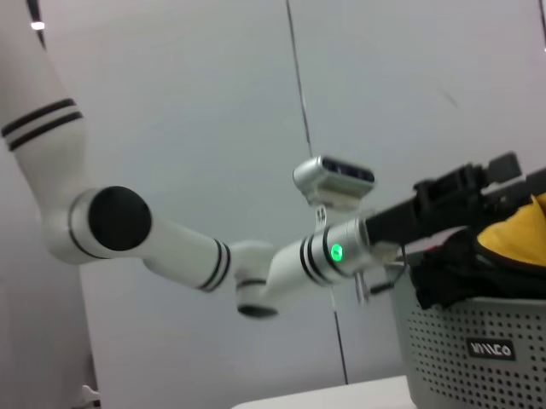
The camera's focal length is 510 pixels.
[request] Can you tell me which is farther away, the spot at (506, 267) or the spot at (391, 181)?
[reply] spot at (391, 181)
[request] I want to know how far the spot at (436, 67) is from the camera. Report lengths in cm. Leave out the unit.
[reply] 84.8
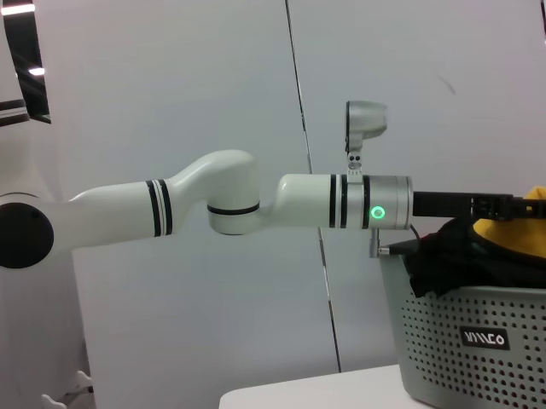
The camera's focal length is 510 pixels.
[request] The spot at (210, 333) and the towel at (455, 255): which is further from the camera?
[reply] spot at (210, 333)
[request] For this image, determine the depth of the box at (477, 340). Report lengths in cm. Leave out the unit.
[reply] 54.5
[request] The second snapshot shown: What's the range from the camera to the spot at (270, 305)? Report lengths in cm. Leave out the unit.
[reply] 82.5
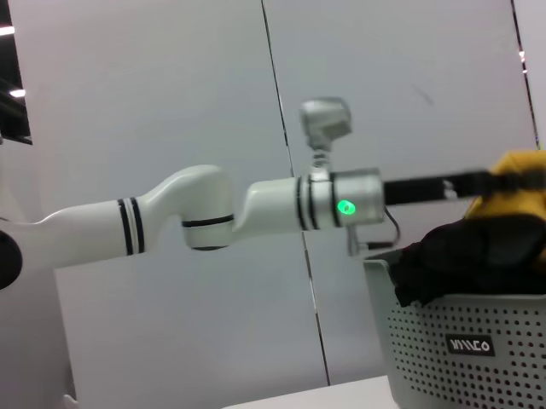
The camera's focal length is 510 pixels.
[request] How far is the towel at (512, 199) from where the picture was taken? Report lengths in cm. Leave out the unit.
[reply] 52.5
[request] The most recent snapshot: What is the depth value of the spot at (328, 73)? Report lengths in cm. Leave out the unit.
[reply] 84.2
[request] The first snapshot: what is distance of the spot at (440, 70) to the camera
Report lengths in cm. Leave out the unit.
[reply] 84.9
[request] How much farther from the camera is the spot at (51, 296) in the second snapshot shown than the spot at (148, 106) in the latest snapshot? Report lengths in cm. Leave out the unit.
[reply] 132.7
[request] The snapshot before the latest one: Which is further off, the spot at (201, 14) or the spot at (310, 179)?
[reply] spot at (201, 14)
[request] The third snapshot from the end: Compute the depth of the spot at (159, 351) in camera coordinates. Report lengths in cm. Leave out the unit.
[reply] 82.3
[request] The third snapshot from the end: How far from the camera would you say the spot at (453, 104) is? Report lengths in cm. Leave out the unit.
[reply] 85.2
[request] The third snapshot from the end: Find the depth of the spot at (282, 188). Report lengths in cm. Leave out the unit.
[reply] 83.7
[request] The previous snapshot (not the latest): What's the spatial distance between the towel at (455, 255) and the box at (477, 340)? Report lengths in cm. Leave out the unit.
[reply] 9.0
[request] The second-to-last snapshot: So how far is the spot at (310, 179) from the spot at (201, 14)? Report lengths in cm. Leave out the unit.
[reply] 42.6
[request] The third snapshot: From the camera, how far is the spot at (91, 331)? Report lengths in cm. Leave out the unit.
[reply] 80.7
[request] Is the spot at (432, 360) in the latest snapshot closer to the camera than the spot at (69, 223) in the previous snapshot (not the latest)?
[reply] no
